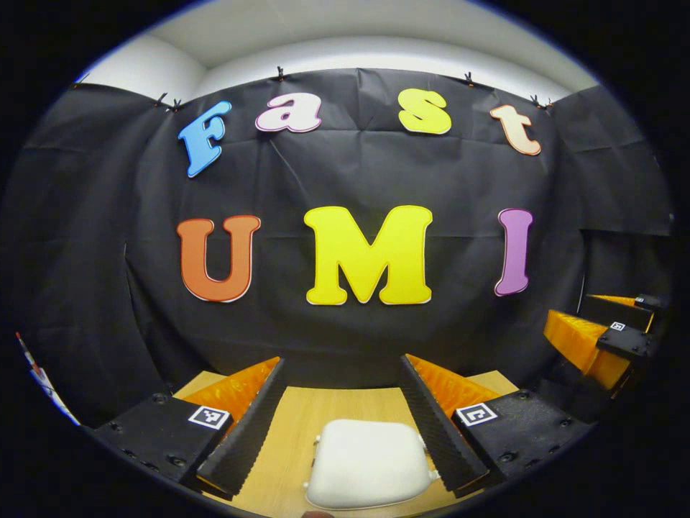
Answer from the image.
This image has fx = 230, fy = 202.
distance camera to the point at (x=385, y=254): 58.0 cm
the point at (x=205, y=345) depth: 61.6 cm
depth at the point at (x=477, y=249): 58.3 cm
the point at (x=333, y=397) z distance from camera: 58.5 cm
